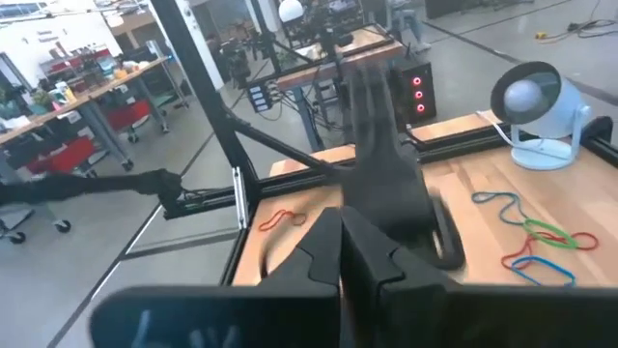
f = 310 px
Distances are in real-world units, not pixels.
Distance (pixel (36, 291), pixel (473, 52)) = 5.04 m.
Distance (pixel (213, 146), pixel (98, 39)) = 2.49 m.
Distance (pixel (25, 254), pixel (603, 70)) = 5.40 m.
